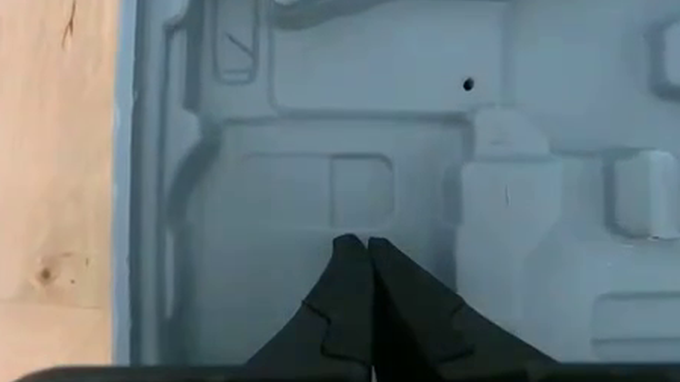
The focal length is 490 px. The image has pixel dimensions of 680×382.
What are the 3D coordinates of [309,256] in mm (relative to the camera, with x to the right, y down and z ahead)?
(-7, 15, 116)

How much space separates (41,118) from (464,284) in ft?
0.357

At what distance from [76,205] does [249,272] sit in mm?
46

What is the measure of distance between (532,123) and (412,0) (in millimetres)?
40

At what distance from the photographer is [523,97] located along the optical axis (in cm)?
11.8

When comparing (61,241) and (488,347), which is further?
(61,241)

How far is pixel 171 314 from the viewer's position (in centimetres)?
11.1

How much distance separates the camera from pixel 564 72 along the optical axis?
0.119 m

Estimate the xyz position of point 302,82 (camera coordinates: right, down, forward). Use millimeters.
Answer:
(-9, -26, 115)

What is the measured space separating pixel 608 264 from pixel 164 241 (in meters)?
0.103

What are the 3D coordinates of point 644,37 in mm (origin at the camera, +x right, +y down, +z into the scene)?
(74, -37, 120)

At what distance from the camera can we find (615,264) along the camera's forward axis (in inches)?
4.63

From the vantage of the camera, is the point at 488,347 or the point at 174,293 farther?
the point at 174,293

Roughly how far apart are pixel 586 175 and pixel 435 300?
0.063 metres

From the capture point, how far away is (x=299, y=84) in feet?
0.378

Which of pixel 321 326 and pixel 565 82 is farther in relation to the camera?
pixel 565 82

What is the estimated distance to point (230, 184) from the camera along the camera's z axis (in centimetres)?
11.4

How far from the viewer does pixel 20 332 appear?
0.117 metres

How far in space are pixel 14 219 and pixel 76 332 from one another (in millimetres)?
32

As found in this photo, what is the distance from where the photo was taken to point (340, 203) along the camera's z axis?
11.6cm

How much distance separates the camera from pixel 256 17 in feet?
0.375
